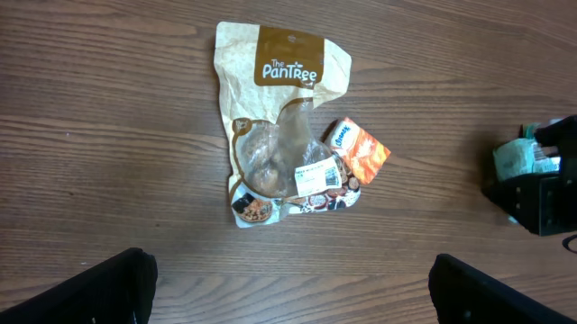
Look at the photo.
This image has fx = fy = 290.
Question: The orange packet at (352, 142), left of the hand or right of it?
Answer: For the orange packet at (352, 142), it's right.

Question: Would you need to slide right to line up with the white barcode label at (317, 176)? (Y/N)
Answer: Y

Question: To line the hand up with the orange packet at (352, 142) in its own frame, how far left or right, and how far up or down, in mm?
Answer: The gripper should go 74 millimeters right and 58 millimeters down.

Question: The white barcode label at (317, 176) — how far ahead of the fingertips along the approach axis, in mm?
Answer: 200 millimeters forward.

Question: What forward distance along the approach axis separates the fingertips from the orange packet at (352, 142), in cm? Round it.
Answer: That'd be 25 centimeters.

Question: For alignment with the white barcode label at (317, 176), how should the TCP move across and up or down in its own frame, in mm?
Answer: It's 30 millimeters right and 77 millimeters down.

